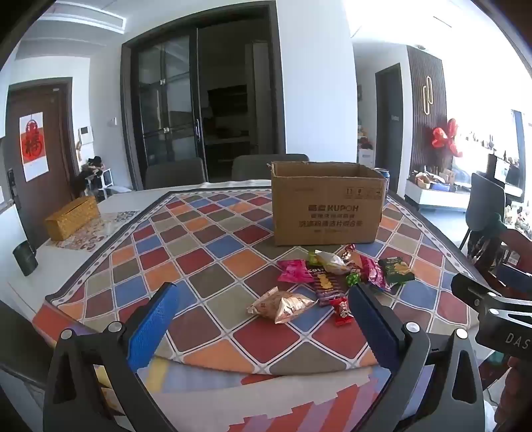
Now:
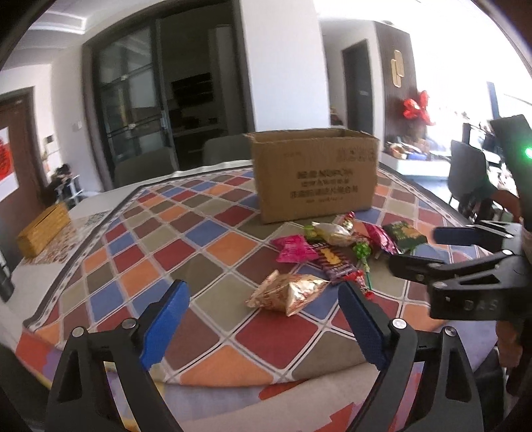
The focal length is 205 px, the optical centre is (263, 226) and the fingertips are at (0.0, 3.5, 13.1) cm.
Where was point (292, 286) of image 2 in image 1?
[283, 301]
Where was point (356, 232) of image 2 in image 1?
[352, 263]
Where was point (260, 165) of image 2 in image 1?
[277, 196]
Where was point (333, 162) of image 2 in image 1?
[341, 198]
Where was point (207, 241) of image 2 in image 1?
[225, 253]
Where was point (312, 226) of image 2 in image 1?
[314, 253]
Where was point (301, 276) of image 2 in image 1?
[293, 295]
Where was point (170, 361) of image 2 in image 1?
[177, 344]
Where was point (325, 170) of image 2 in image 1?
[333, 205]
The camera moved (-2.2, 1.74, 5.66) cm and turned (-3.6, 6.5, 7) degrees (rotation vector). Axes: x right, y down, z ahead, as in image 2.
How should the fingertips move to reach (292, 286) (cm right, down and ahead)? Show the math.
In image 1: (283, 301)
Lens distortion: small
Corrected for the turn = (283, 301) rotated by (3.6, -6.5, -7) degrees = (268, 285)
Parallax in x = 268 - 292 = -24 px
Pixels from centre = 268 - 263 = 5 px
Depth = (focal length * move right - pixels from centre * move ahead) / parallax = (205 * (-2.2) - 5 * 5.66) / (-24) = (-451 - 28.3) / (-24) = -479.3 / (-24) = 20.0 cm
Right of the camera ≈ 3.0 cm
Down from the camera ≈ 6.1 cm
From the fingertips = (right, down, depth) - fingertips = (3.0, 6.1, 20.0) - (0.0, 3.5, 13.1) = (3.0, 2.6, 6.9) cm
Between the fingers? no
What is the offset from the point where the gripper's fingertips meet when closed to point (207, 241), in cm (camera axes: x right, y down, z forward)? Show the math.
In image 1: (225, 253)
Lens distortion: small
Corrected for the turn = (225, 253) rotated by (3.6, -6.5, -7) degrees = (204, 247)
Parallax in y = 247 - 241 = 6 px, too small to triangulate
Estimated depth ≈ 35.7 cm
Right of the camera ≈ -10.0 cm
Down from the camera ≈ 2.7 cm
From the fingertips = (right, down, depth) - fingertips = (-10.0, 2.7, 35.7) - (0.0, 3.5, 13.1) = (-10.0, -0.8, 22.6) cm
Between the fingers? no
